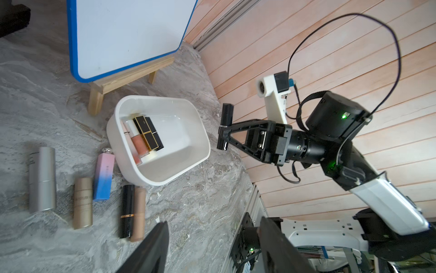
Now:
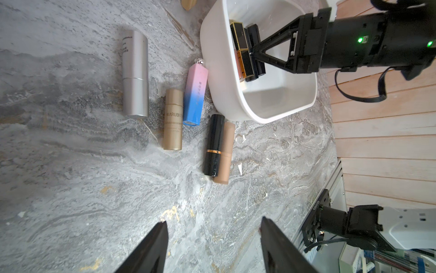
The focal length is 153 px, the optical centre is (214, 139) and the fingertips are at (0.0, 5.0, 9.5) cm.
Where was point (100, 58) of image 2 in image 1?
[6, 172]
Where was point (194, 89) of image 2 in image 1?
[102, 172]
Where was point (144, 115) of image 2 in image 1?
[51, 208]
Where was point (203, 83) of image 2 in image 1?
[110, 166]
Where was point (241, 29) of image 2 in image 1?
[143, 119]
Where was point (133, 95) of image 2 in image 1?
[39, 195]
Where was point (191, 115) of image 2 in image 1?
[99, 193]
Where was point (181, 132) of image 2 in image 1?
[92, 210]
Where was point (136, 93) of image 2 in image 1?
[42, 193]
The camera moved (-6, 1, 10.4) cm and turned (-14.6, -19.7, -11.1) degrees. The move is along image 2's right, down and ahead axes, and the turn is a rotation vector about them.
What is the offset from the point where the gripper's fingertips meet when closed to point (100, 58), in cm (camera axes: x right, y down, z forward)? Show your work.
Same point in image 1: (6, 172)
Lens distortion: small, but non-square pixels can throw off triangulation
Depth by eye ≈ 14.1 cm
Right of the camera ≈ -10.5 cm
Down from the camera ≈ -7.0 cm
Offset = (right, down, depth) − fingertips = (-10.5, -7.0, 14.1) − (0.0, 5.0, 9.5) = (-10.5, -12.0, 4.6) cm
Would closing now pinch that exact spot? no
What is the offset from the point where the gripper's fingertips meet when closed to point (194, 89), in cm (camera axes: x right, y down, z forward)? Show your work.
Same point in image 1: (102, 172)
Lens distortion: small, but non-square pixels can throw off triangulation
Depth by eye ≈ 18.1 cm
Right of the camera ≈ -2.3 cm
Down from the camera ≈ -5.6 cm
Offset = (right, down, depth) − fingertips = (-2.3, -5.6, 18.1) − (0.0, 5.0, 9.5) = (-2.3, -10.6, 8.6) cm
Would closing now pinch that exact spot? no
